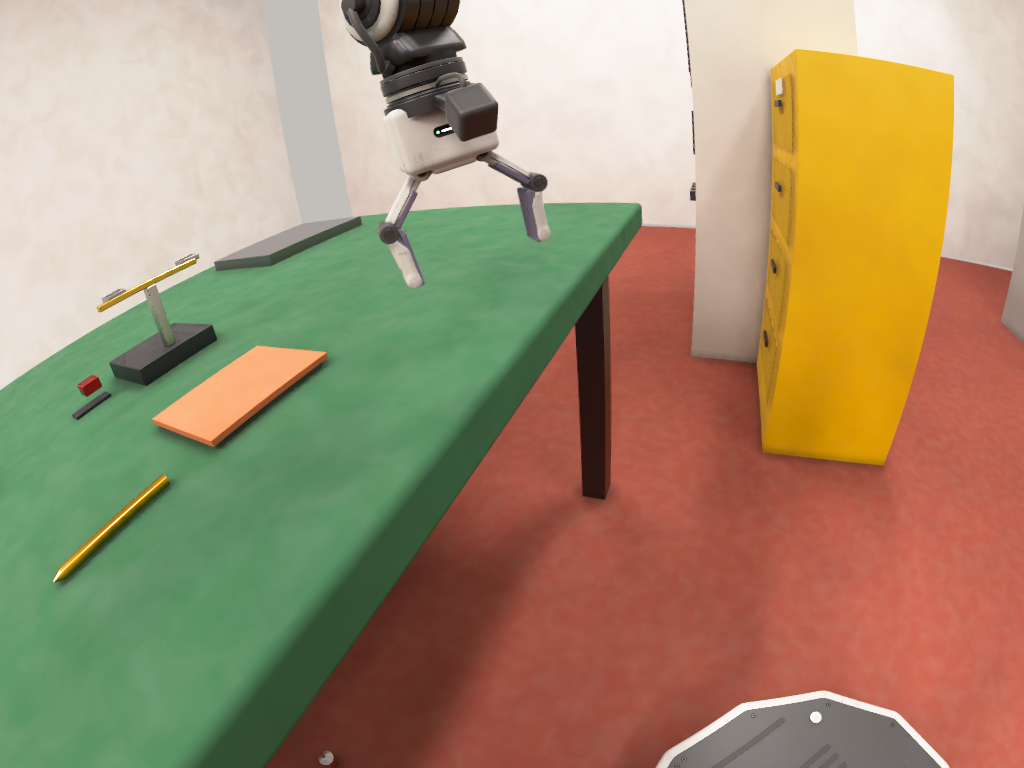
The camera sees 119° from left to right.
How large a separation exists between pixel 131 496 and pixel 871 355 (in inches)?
63.70

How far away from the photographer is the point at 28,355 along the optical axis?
293.9cm

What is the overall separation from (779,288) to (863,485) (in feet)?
2.244

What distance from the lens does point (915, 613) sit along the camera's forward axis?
0.840 metres

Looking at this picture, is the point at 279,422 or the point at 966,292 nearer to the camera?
the point at 279,422

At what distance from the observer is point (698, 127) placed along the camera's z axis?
62.47 inches

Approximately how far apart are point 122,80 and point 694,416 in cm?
584.7

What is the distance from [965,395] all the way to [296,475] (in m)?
2.466

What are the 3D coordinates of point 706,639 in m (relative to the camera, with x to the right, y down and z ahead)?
(0.441, 0.580, 0.953)

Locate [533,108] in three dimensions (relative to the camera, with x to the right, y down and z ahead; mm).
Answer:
(205, -2630, 4193)

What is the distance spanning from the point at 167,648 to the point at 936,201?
1.597m

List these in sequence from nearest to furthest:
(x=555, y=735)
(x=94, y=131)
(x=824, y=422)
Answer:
1. (x=555, y=735)
2. (x=824, y=422)
3. (x=94, y=131)

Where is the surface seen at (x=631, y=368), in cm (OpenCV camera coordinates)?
(50.8, -6.6, 205.0)

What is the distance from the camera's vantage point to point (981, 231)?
293.8 cm

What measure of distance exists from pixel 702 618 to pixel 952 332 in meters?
2.443

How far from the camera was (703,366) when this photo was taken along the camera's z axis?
1997 mm

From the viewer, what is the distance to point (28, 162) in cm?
256.6

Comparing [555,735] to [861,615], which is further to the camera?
[861,615]

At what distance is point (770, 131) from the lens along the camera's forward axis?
1.482m

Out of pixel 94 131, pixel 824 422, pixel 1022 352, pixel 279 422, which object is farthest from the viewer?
pixel 94 131

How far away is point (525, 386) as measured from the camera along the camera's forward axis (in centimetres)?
48.3

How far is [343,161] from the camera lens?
5251 millimetres

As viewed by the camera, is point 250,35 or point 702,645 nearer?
point 702,645
